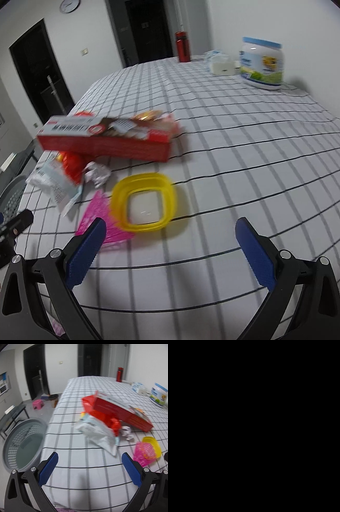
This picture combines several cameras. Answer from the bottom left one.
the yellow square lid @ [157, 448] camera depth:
5.9 inches
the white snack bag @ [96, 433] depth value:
6.5 inches
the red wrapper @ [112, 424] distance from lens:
7.2 inches
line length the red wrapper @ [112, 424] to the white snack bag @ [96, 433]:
2.0 inches
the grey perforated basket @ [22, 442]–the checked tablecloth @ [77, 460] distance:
14.5 inches
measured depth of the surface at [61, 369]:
66.3 inches
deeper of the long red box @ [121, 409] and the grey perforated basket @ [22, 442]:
the grey perforated basket
